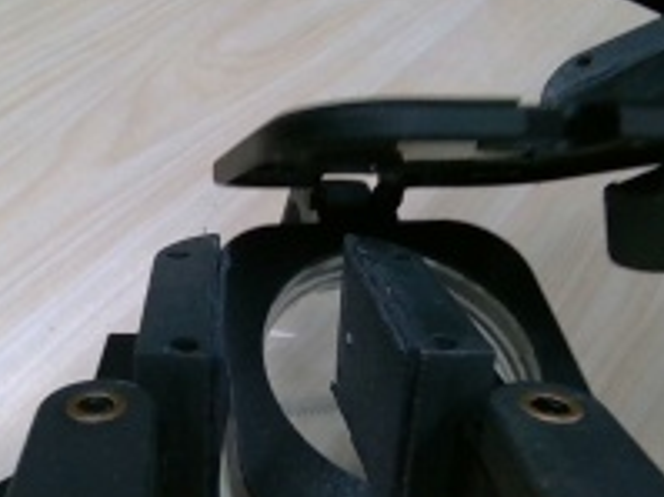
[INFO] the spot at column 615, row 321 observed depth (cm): 28.3
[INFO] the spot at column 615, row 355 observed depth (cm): 27.3
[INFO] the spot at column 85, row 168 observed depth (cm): 27.6
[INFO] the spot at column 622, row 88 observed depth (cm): 16.3
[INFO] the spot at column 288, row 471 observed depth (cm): 12.8
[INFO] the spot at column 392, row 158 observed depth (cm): 14.9
